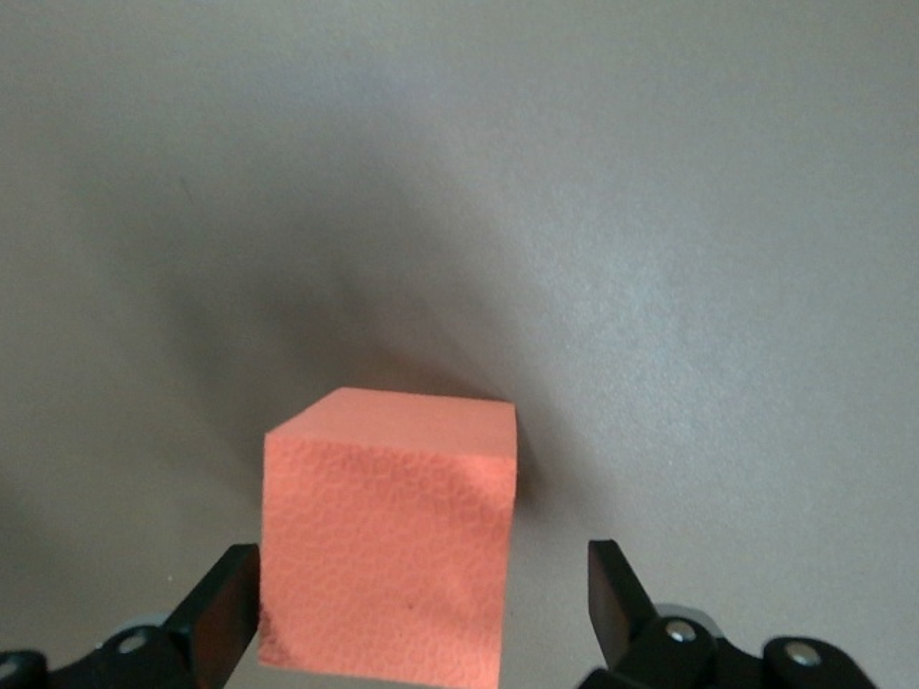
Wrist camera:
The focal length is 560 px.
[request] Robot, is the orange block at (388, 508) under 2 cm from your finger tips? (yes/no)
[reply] no
